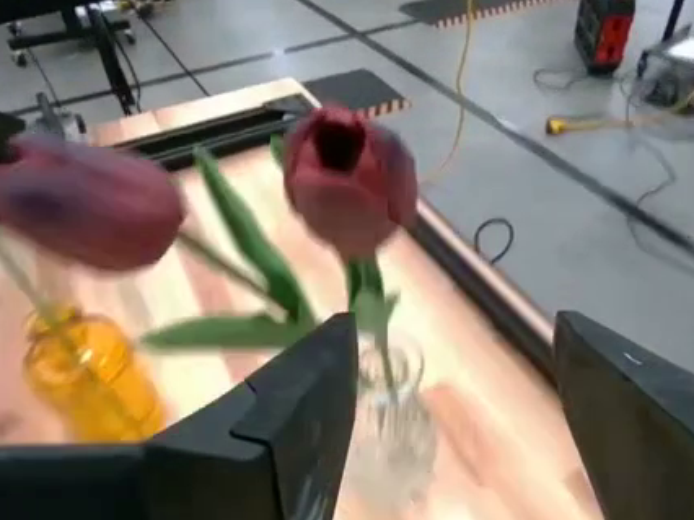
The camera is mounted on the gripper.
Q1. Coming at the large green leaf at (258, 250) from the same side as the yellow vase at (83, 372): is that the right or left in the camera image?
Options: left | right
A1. left

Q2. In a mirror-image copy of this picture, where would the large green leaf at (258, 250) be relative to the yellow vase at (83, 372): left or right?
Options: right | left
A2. left

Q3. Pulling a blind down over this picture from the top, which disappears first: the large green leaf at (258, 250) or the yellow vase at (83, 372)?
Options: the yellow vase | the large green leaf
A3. the large green leaf

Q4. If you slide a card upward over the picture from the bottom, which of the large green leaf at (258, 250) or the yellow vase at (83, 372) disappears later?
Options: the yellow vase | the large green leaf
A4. the large green leaf

